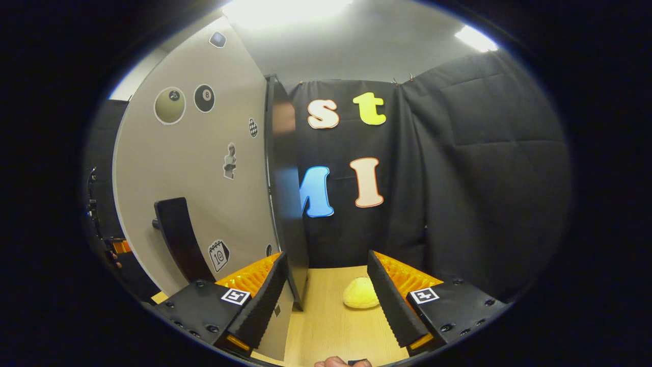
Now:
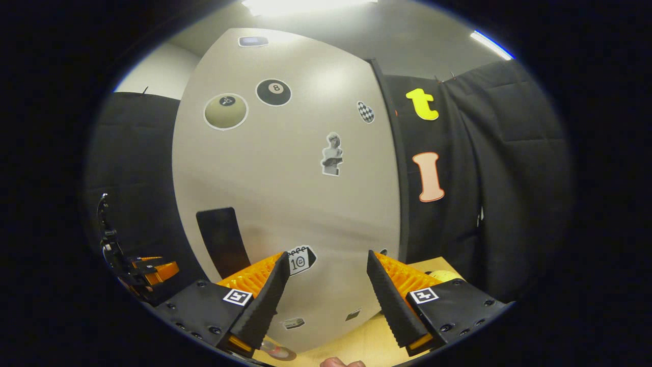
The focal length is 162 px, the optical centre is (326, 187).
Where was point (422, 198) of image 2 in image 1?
[358, 203]
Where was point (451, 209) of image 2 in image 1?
[394, 214]
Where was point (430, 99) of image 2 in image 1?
[379, 102]
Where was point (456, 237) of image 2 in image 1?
[400, 244]
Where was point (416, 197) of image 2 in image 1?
[352, 202]
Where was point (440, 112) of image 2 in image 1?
[389, 116]
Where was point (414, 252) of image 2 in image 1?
[350, 257]
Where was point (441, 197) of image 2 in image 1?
[380, 202]
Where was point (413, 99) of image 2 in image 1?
[360, 103]
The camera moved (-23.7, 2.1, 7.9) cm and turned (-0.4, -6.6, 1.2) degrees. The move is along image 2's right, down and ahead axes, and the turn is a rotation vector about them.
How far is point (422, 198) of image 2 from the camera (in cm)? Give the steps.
Same point in image 1: (358, 203)
Lens distortion: too large to triangulate
Depth ~ 76.2 cm
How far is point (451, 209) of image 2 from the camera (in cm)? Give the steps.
Same point in image 1: (394, 214)
Lens distortion: too large to triangulate
Depth ~ 73.1 cm
